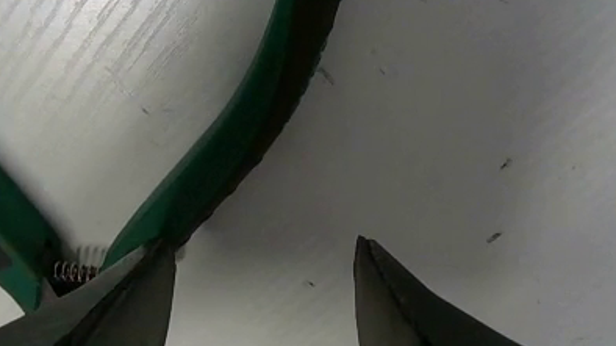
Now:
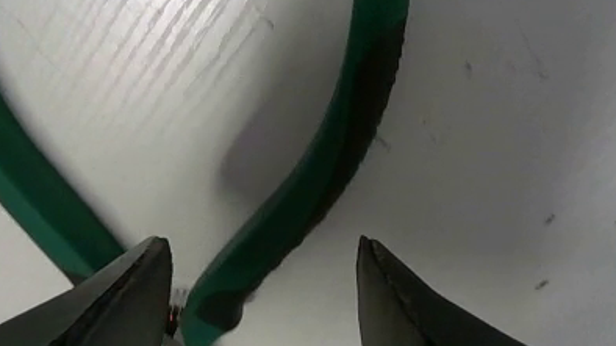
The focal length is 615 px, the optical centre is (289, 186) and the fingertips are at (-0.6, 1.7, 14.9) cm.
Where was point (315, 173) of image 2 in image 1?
[250, 106]
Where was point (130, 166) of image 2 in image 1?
[36, 105]
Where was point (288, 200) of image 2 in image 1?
[220, 138]
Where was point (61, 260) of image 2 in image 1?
out of view
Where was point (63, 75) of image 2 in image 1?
out of view
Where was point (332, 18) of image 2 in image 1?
out of view
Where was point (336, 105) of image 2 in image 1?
[275, 26]
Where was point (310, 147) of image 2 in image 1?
[245, 78]
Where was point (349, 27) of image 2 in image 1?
out of view
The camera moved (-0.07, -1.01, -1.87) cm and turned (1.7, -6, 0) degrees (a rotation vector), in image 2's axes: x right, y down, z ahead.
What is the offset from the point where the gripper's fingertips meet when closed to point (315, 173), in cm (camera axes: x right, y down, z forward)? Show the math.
In image 1: (250, 106)
Lens distortion: small
Without the rotation = (250, 106) rotated by (-1.7, 6, 0) degrees = (314, 125)
Disparity in y = 125 - 173 = -48 px
Pixels from centre = 125 - 186 = -61 px
Depth = (focal length * move down - pixels from centre * move ahead) / disparity = (615 * (-1.01) - (-61) * (-1.87)) / (-48) = (-621.15 - 114.07) / (-48) = -735.22 / (-48) = 15.3 cm
Right of the camera = (x - centre x) * depth / focal length = (315 - 289) * 15.3 / 615 = 0.6 cm
Down from the camera = (y - centre y) * depth / focal length = (173 - 186) * 15.3 / 615 = -0.3 cm
Offset = (right, down, depth) - fingertips = (0.6, -0.3, 15.3) - (-0.6, 1.7, 14.9) = (1.2, -2.0, 0.4) cm
If I closed now, would that point be between the fingertips? no
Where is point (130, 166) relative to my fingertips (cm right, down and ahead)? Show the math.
In image 1: (36, 105)
Lens distortion: small
Without the rotation = (36, 105) rotated by (-1.7, 6, 0) degrees = (109, 126)
Disparity in y = 126 - 166 = -40 px
Pixels from centre = 126 - 186 = -60 px
Depth = (focal length * move down - pixels from centre * move ahead) / disparity = (615 * (-1.01) - (-60) * (-1.87)) / (-40) = (-621.15 - 112.2) / (-40) = -733.35 / (-40) = 18.3 cm
Right of the camera = (x - centre x) * depth / focal length = (130 - 289) * 18.3 / 615 = -4.7 cm
Down from the camera = (y - centre y) * depth / focal length = (166 - 186) * 18.3 / 615 = -0.6 cm
Offset = (right, down, depth) - fingertips = (-4.7, -0.6, 18.3) - (-0.6, 1.7, 14.9) = (-4.1, -2.3, 3.4) cm
If I closed now, would that point be between the fingertips? no
